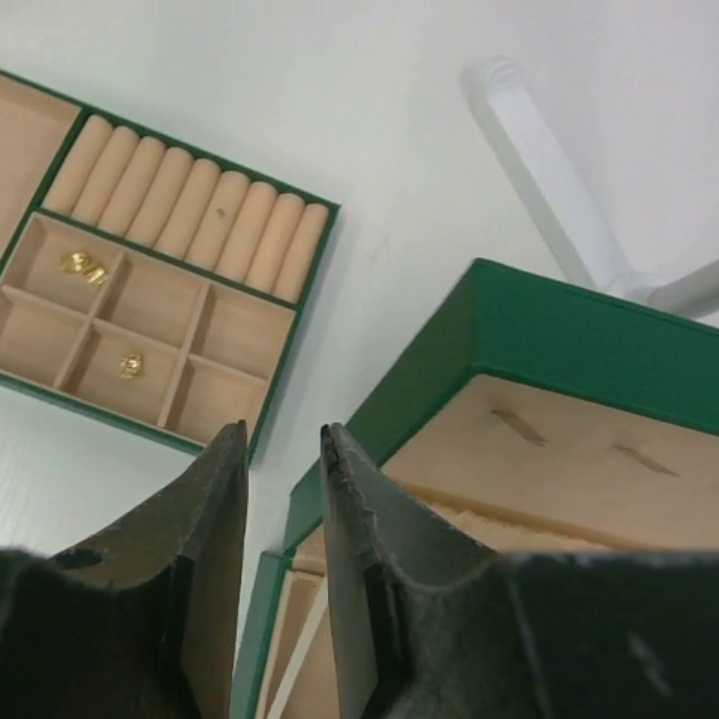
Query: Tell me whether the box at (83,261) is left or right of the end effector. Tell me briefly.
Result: Confirmed: left.
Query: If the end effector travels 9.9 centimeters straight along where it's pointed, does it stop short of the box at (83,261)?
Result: Yep.
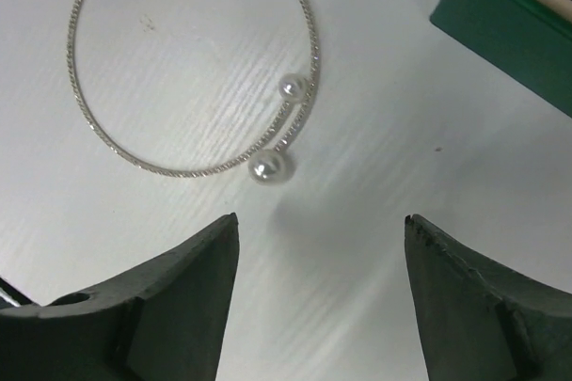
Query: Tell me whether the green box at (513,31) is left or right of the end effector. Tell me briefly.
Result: Confirmed: right.
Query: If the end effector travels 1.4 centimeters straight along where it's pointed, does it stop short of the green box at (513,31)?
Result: Yep.
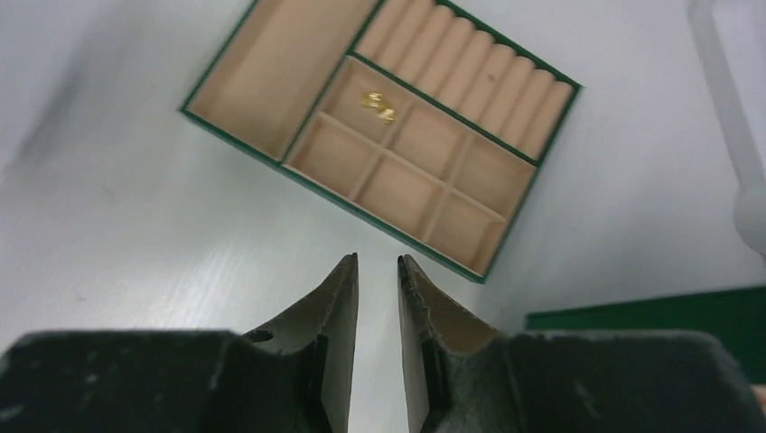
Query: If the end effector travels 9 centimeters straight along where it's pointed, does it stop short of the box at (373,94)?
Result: Yep.
